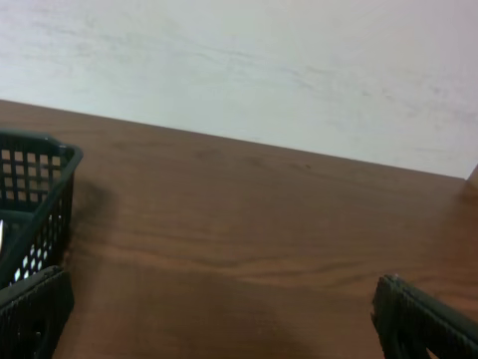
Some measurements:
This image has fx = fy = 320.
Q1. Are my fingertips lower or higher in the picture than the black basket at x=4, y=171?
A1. In the picture, the fingertips appear lower than the black basket at x=4, y=171.

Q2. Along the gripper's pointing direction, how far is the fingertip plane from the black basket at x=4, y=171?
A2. Estimated 22.9 cm.

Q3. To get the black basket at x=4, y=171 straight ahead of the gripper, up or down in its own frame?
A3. Shift down.

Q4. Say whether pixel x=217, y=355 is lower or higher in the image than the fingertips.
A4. In the image, pixel x=217, y=355 appears lower than the fingertips.

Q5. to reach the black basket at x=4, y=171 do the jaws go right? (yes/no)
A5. no

